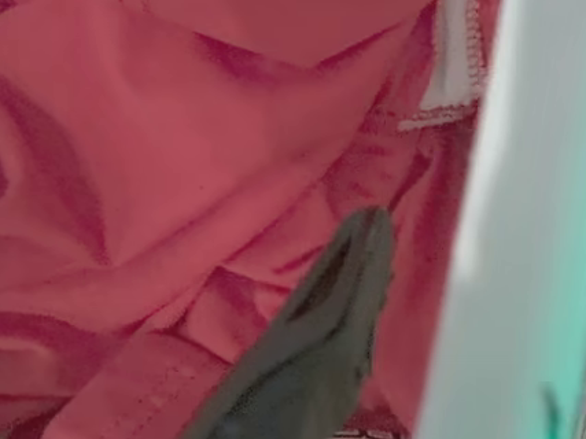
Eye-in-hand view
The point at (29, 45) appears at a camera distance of 17 cm.
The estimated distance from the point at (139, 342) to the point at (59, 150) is 5 cm.
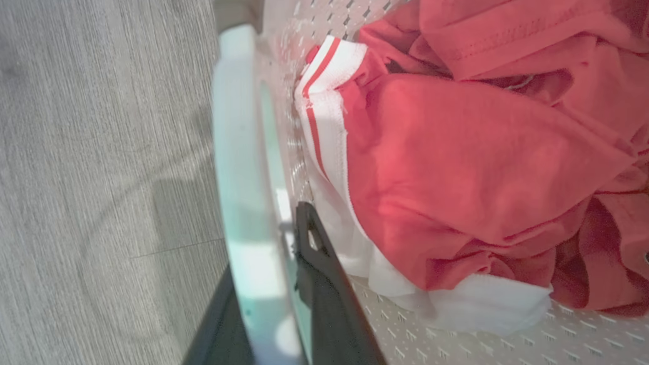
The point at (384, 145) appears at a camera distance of 16 cm.
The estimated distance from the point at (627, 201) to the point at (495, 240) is 8 cm.
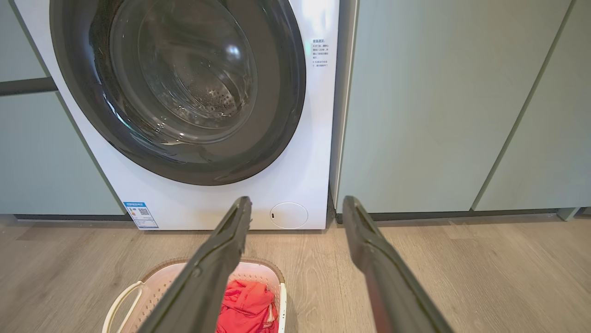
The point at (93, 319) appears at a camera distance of 52 cm.
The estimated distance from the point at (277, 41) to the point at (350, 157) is 32 cm.
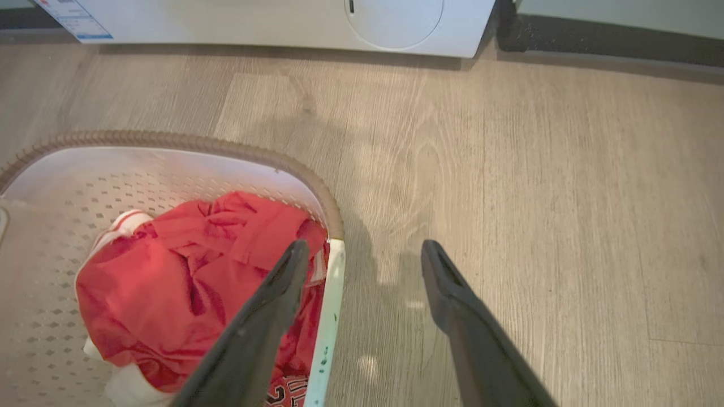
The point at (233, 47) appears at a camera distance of 44 cm.
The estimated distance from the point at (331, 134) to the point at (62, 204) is 28 cm.
